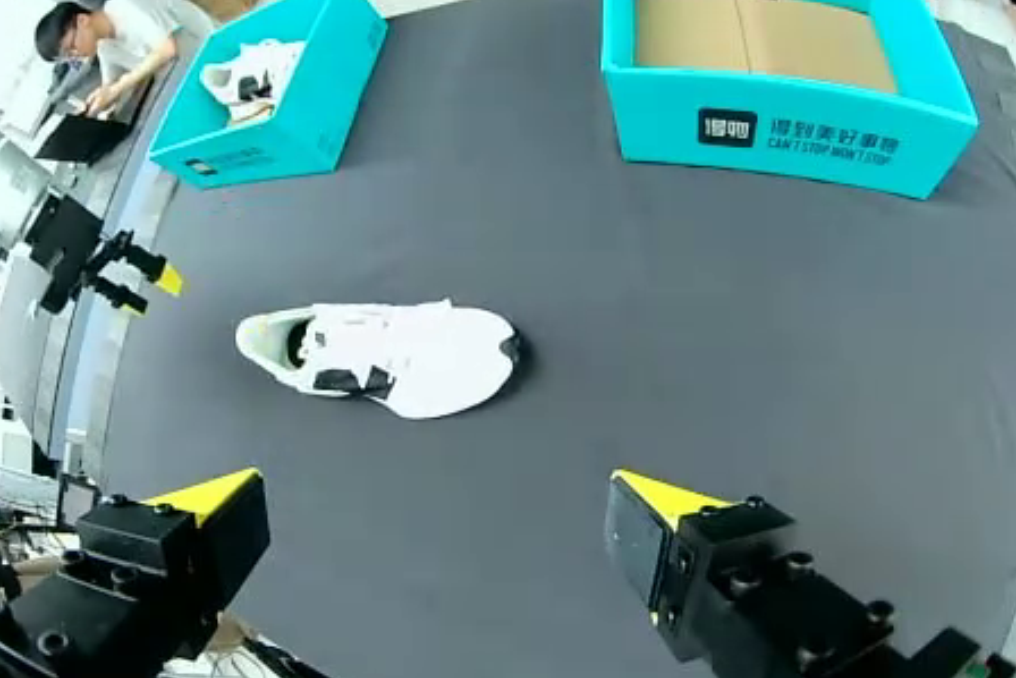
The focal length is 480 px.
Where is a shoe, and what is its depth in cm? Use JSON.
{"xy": [386, 357], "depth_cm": 46.3}
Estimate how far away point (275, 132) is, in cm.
57.3
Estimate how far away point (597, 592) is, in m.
0.361
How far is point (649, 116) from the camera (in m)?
0.386
